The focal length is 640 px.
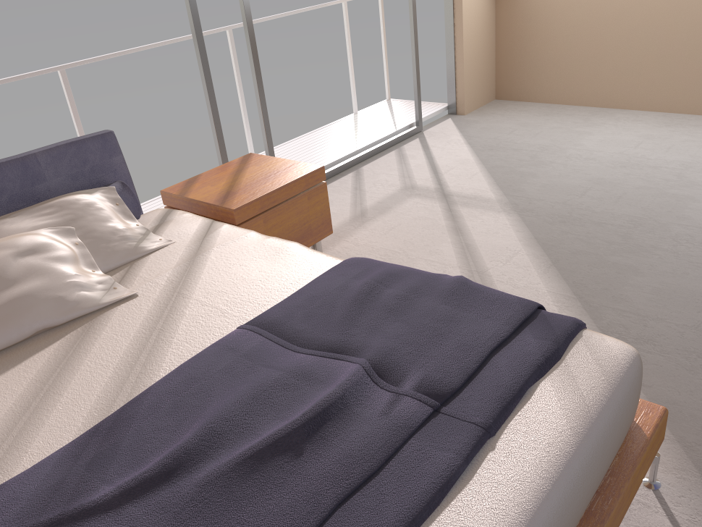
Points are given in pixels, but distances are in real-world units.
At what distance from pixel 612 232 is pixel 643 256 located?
1.01 feet

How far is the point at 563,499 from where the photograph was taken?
136 cm

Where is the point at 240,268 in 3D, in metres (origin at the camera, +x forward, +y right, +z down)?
(2.36, -0.41, 0.02)

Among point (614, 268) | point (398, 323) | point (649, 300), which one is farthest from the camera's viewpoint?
point (614, 268)

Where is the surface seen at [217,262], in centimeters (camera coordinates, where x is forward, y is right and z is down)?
(243, -50, 0)

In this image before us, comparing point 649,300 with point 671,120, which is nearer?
point 649,300

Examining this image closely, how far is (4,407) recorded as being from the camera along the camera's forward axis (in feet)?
5.79

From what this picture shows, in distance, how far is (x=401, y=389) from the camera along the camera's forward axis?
1.60 metres

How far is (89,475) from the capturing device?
1.46 metres

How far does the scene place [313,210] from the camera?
10.9 ft

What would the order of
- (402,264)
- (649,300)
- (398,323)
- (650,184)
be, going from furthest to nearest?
(650,184)
(402,264)
(649,300)
(398,323)

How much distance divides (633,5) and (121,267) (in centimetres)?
462

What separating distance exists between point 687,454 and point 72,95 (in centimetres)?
372

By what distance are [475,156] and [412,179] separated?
0.62 metres

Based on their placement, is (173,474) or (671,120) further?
(671,120)

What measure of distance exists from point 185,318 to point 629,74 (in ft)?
15.5

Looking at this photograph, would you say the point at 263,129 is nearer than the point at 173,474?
No

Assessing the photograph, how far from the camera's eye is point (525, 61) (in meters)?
5.90

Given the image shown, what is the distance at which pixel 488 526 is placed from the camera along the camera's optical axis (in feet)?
4.15

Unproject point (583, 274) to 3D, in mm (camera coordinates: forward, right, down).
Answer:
(3169, 1148, 55)

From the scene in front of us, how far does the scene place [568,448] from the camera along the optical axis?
56.3 inches

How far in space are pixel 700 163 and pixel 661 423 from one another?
306cm

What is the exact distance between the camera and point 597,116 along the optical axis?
544 centimetres
